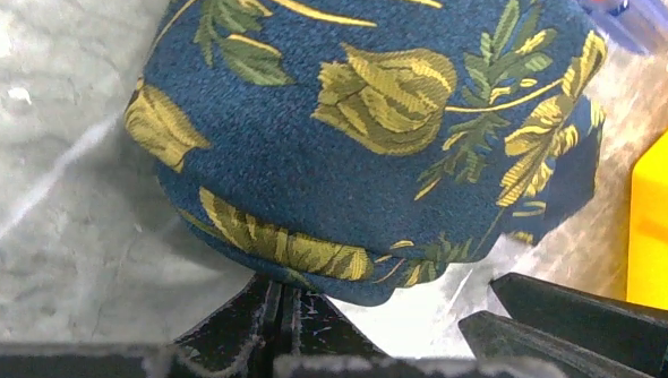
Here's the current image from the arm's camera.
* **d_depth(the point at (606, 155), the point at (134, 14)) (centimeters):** 16
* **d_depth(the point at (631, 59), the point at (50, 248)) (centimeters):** 13
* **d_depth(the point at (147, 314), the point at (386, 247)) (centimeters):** 3
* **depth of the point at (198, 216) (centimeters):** 9
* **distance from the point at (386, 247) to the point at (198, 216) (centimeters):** 4
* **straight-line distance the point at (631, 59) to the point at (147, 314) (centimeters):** 24
